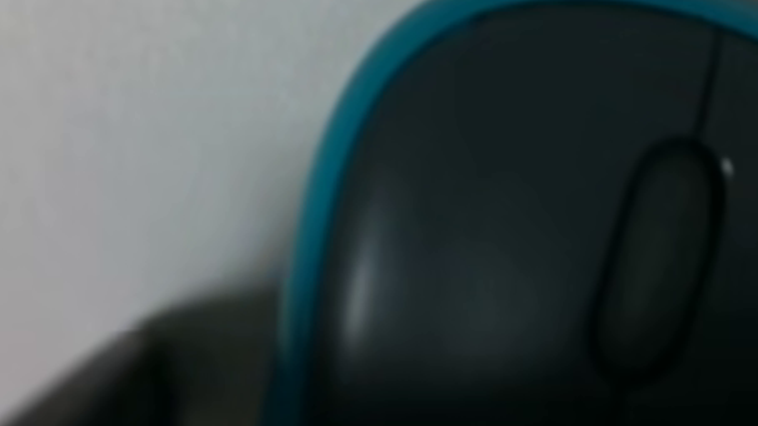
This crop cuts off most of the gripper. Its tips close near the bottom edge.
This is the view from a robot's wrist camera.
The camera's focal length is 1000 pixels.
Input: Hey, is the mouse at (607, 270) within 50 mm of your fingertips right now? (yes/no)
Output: yes
